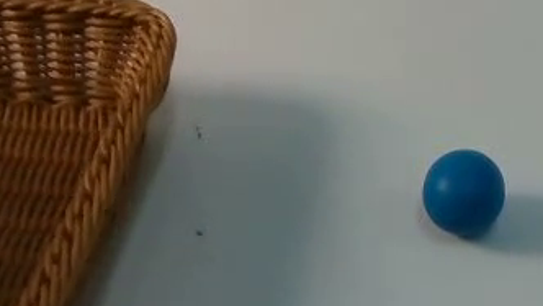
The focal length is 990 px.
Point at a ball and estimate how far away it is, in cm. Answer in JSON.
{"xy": [462, 192], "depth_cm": 47.6}
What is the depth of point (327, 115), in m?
0.557
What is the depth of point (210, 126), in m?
0.549
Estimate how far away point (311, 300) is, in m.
0.474
